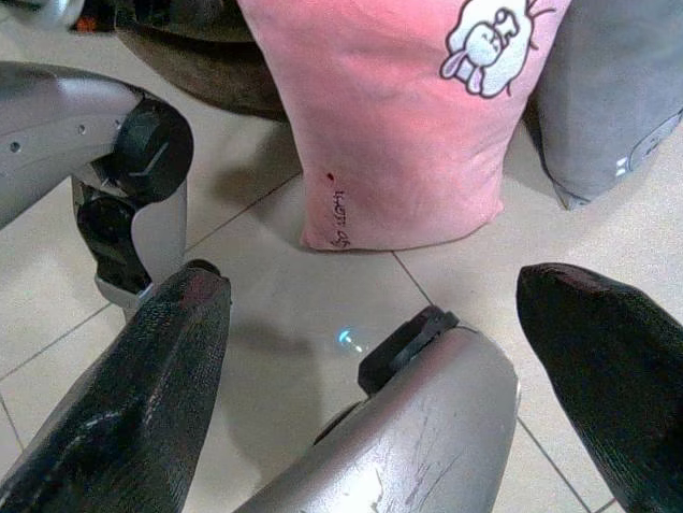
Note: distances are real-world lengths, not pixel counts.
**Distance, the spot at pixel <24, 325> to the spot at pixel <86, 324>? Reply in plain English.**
roughly 9.8 cm

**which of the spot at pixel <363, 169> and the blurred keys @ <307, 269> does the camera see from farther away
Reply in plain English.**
No blurred keys in view, so I can't say.

